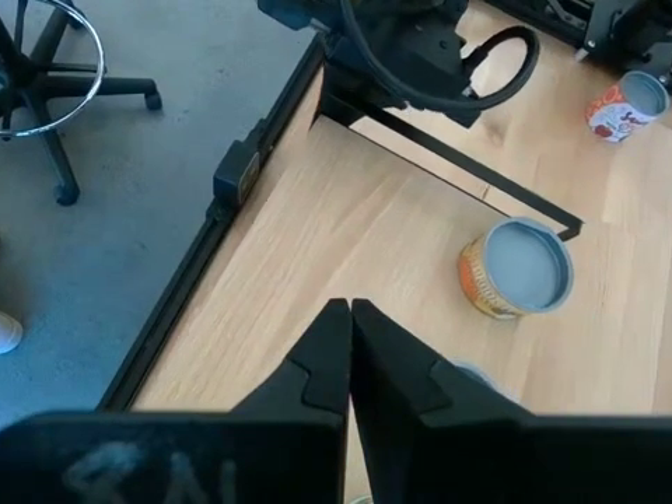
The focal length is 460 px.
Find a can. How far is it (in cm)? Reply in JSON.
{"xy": [632, 104], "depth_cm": 53.3}
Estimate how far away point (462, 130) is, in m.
0.55
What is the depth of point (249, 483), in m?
0.04
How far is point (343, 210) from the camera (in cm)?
48.3
